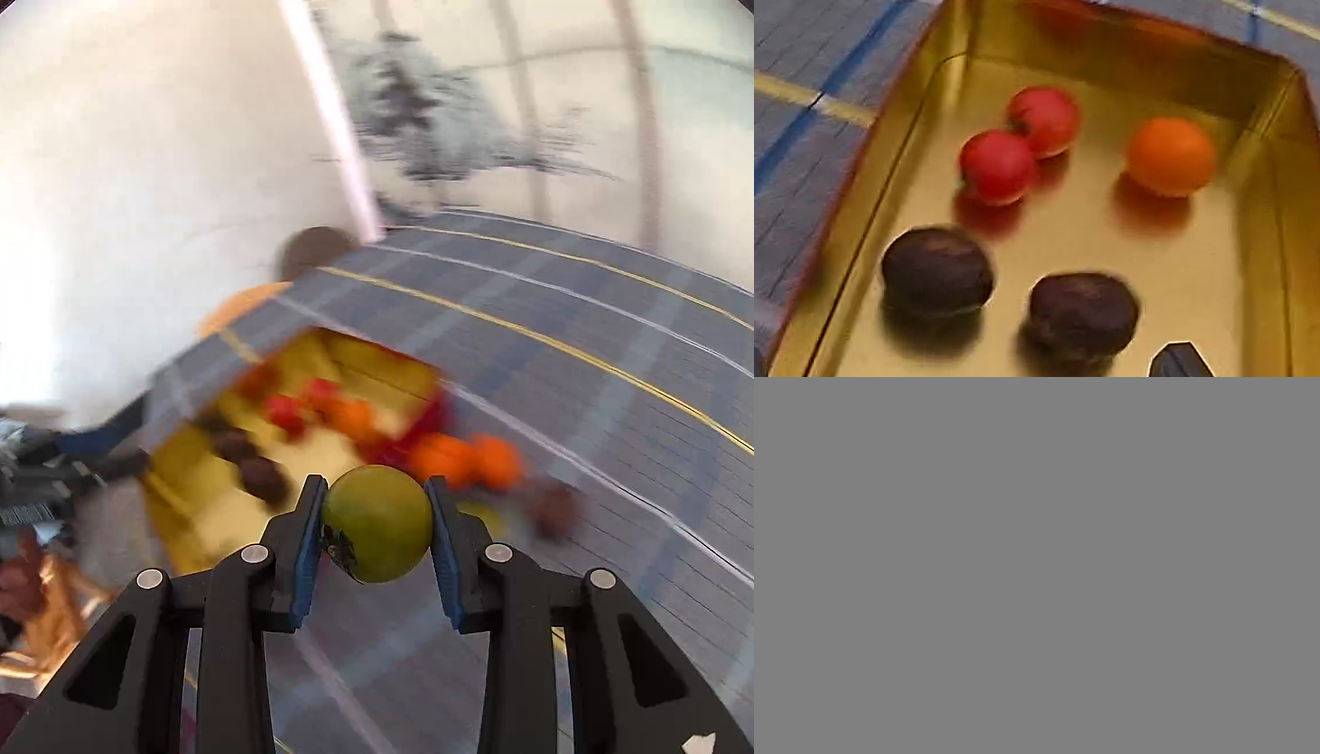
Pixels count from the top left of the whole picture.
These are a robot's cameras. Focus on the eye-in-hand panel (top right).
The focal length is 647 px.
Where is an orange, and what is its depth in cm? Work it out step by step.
Position in the image: (1169, 156)
Edges: (1165, 199), (1179, 117)
Span in pixels = sqrt((1179 - 1165)^2 + (199 - 117)^2) = 83 px
True span ≈ 3.6 cm
Distance = focal length * true span / span in pixels = 647 * 3.6 / 83 = 28.1 cm
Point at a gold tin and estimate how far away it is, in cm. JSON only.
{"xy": [1310, 306], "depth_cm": 21.7}
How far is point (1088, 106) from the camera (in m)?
0.314
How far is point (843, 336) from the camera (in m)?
0.221
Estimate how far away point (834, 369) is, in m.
0.212
